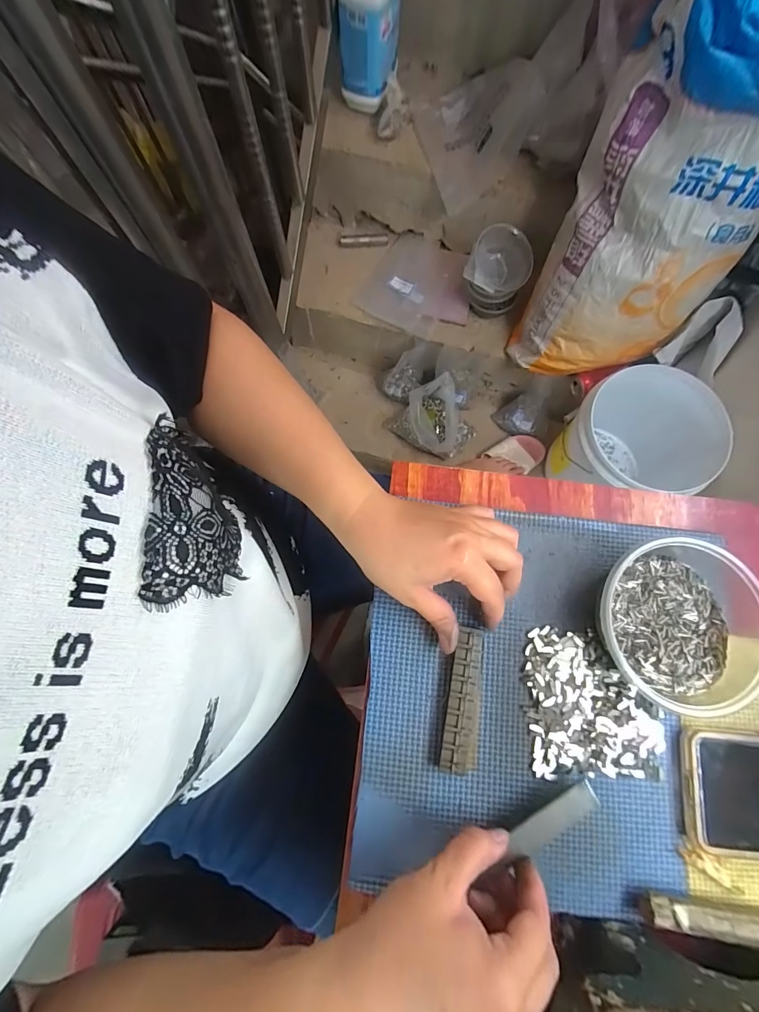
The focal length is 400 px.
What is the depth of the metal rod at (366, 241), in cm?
95.6
